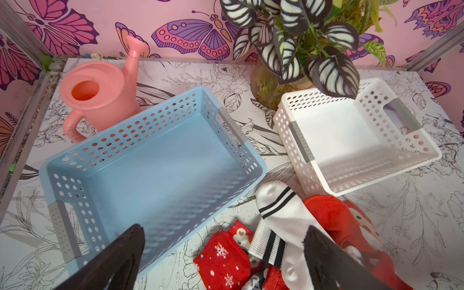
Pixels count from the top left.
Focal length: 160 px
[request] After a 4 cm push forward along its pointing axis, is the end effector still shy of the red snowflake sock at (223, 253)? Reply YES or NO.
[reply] YES.
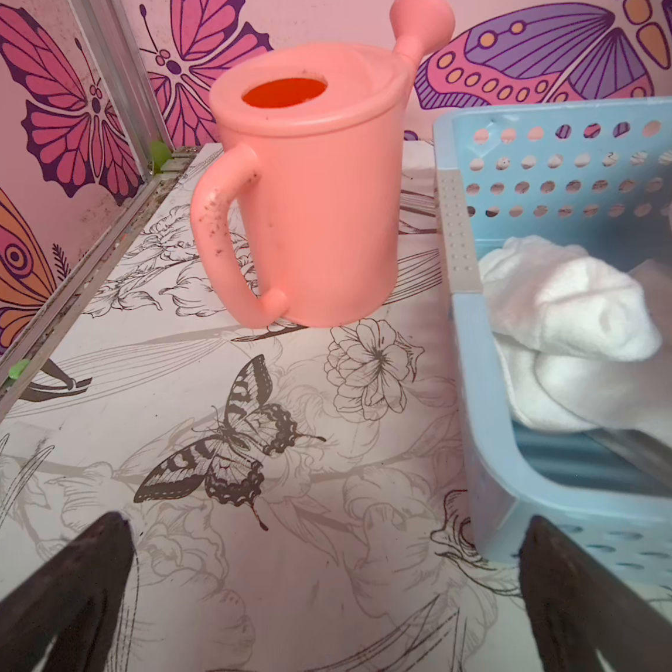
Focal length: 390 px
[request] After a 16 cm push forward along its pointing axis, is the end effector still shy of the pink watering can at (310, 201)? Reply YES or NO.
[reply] NO.
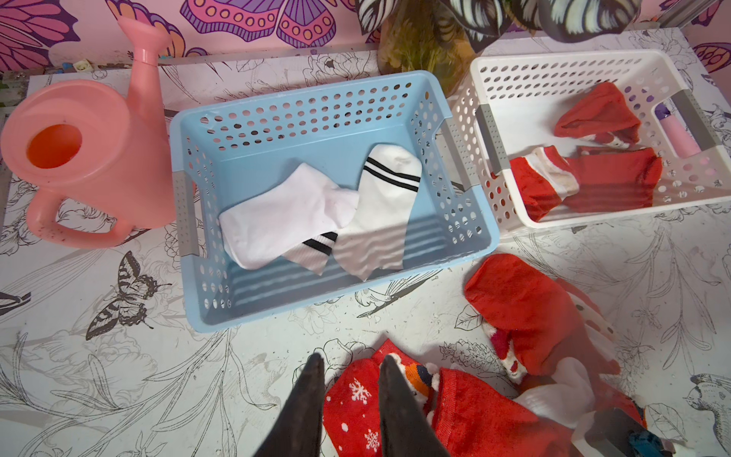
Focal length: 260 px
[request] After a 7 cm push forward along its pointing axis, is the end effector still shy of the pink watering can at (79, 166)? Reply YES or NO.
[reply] YES.
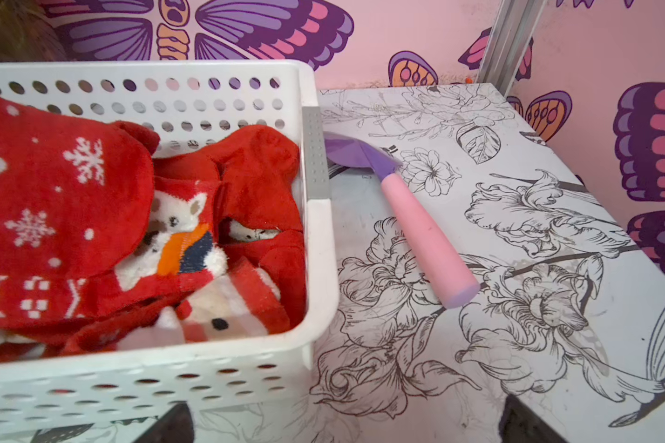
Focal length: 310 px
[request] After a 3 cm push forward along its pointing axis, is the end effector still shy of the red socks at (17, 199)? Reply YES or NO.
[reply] YES.
